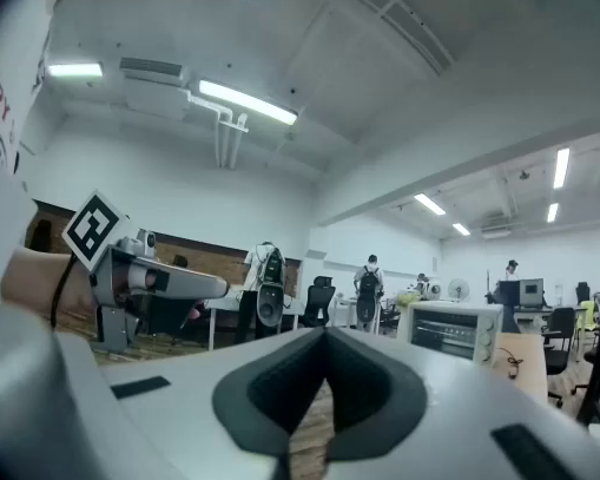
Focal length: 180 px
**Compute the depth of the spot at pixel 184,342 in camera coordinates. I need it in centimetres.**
Looks like 208.8cm.

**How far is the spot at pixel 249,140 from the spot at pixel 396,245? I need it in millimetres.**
Just about 4301mm.

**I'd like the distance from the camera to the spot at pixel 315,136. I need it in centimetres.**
Around 268.0cm.

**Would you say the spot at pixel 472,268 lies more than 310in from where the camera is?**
No

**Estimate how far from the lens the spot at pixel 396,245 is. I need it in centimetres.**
Close to 439.3cm.

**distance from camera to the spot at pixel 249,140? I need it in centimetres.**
Its depth is about 286.6cm.

